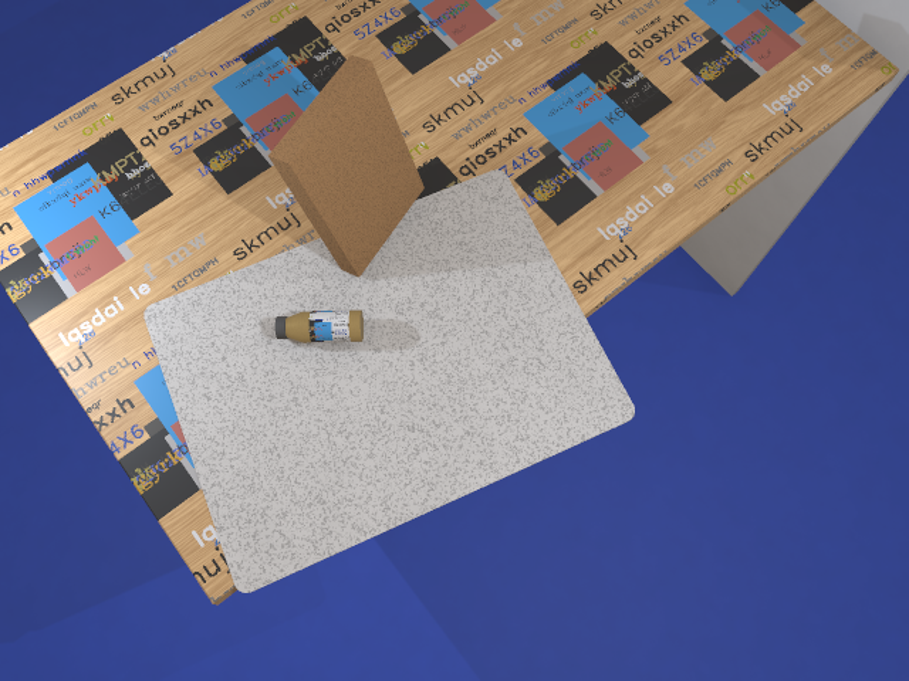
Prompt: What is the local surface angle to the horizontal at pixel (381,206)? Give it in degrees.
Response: 74

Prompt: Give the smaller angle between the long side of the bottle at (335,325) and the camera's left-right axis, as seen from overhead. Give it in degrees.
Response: 1

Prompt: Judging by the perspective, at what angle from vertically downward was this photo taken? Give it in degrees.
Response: 21

